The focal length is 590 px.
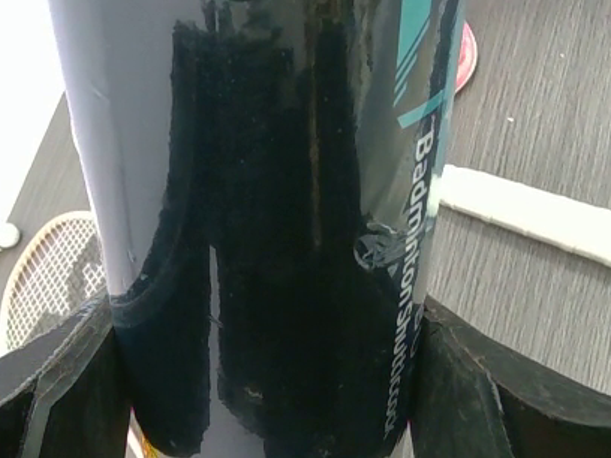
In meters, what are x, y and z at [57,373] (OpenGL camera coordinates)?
(-0.039, -0.023, -0.091)

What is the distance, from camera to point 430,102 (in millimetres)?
89

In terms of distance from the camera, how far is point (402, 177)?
9.1cm

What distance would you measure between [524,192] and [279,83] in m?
0.28

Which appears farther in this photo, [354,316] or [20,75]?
[20,75]

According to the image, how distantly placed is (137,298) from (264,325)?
2.4 centimetres

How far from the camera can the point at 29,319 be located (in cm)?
58.5

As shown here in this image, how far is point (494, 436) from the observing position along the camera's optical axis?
0.269 ft

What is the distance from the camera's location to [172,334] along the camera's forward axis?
10.1cm

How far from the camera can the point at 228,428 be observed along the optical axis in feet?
0.36

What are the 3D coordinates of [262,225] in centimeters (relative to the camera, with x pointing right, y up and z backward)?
(-0.6, 0.1, -8.6)

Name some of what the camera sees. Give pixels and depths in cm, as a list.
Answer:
- long dark tube (283, 168): 8.2 cm

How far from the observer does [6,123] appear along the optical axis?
0.70 metres

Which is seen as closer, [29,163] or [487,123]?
[487,123]

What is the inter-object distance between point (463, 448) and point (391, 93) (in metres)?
0.06

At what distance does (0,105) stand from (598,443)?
2.533 ft

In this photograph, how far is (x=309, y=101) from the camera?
3.06 inches

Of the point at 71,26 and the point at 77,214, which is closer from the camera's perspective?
the point at 71,26
